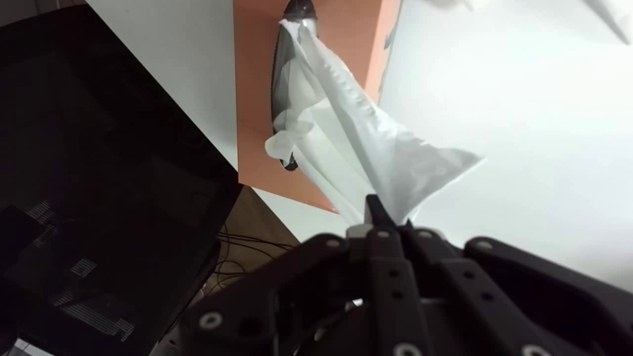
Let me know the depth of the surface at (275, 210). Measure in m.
Roughly 0.57 metres.
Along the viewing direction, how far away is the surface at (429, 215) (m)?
Roughly 0.48 metres.
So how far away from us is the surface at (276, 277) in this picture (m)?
Roughly 0.10 metres.
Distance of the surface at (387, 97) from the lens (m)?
Roughly 0.41 metres.
